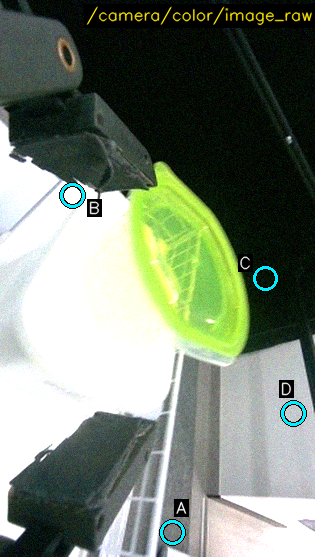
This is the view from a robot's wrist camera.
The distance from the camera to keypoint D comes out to 1437 mm.
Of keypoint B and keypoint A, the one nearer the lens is keypoint B.
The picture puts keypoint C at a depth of 1355 mm.
